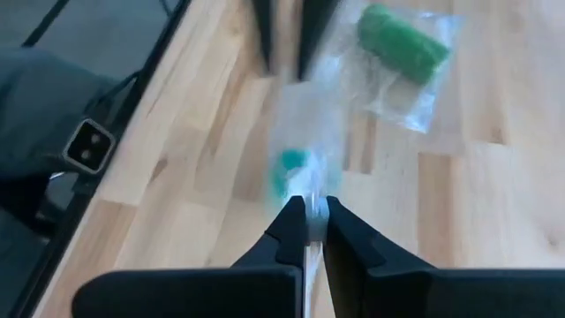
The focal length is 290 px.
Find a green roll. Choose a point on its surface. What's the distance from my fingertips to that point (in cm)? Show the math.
Where the fingertips would meet: pixel (315, 208), depth ~ 10.9 cm
Green roll: pixel (409, 51), depth ~ 29.9 cm
Forward = object depth - fingertip depth = 29.9 - 10.9 = 19.0 cm
Right of the fingertips ~ 11.7 cm
Down from the fingertips ~ -13.2 cm
Total distance = sqrt(forward**2 + right**2 + down**2) = sqrt(19.0**2 + 11.7**2 + (-13.2)**2) = 25.9 cm
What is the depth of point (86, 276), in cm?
25.4
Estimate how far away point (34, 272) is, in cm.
25.9
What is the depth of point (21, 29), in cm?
153.9
